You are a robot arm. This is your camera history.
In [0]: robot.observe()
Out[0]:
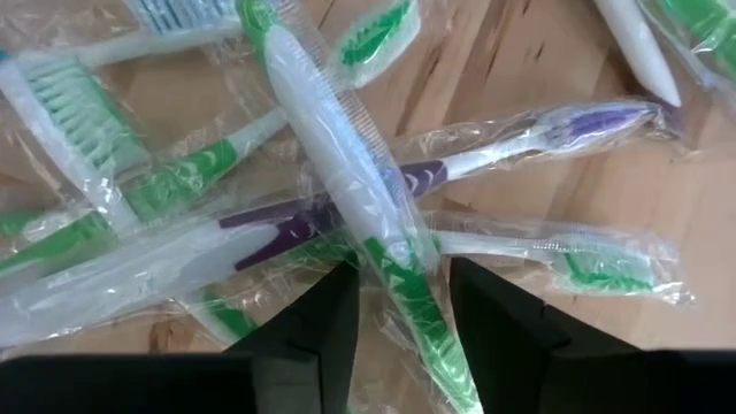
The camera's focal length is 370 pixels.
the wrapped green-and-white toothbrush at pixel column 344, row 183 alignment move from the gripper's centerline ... 18 mm left and 28 mm up
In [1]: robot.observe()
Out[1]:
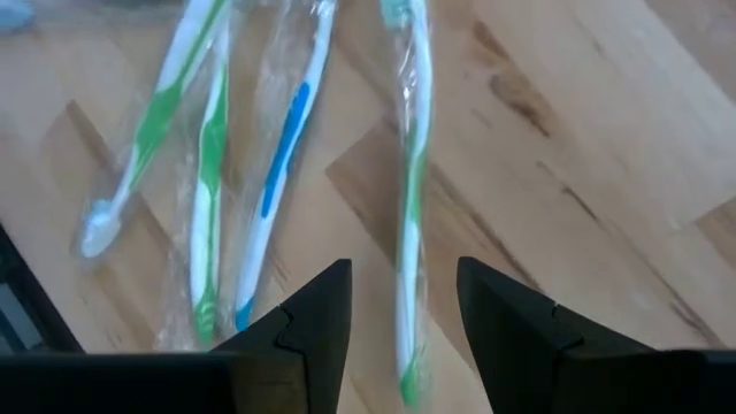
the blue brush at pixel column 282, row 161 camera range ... 160 mm
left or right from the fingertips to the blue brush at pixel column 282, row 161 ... left
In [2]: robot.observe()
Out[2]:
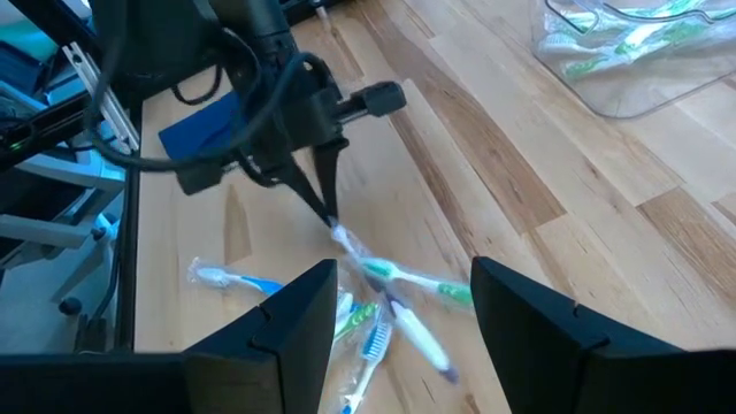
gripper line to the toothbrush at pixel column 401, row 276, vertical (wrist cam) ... 106 mm down
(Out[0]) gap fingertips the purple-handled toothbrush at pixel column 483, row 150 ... 42 mm
